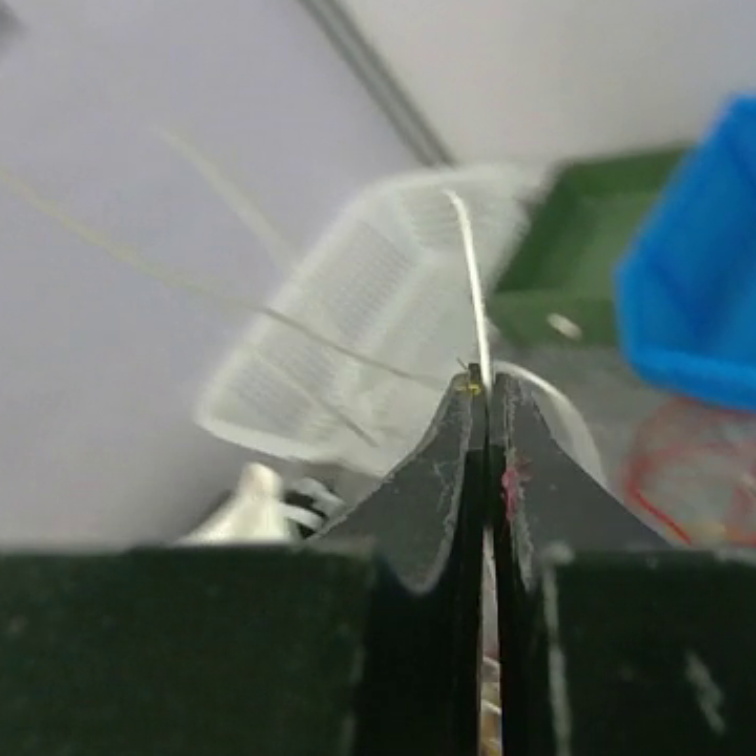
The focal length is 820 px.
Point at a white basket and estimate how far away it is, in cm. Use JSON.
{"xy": [383, 284], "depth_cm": 96.1}
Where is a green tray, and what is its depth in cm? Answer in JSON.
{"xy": [586, 194], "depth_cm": 87.1}
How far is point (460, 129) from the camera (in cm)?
97.5
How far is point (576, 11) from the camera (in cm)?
75.0
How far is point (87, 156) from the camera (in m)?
0.752
